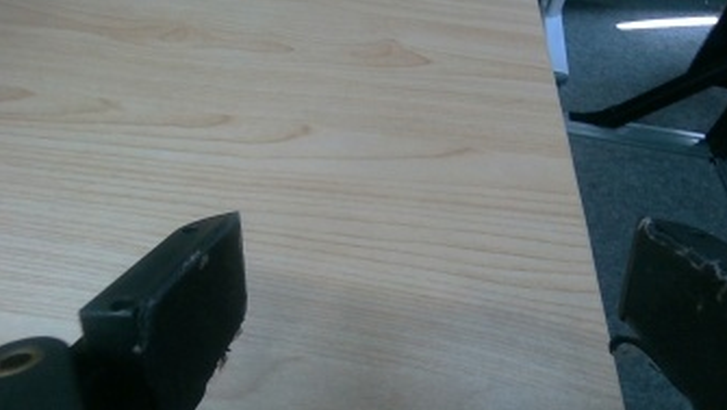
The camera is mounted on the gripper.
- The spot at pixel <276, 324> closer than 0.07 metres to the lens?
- No
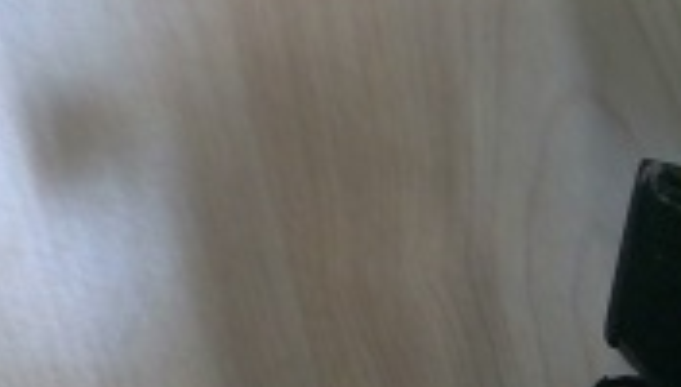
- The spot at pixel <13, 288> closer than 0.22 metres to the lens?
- Yes
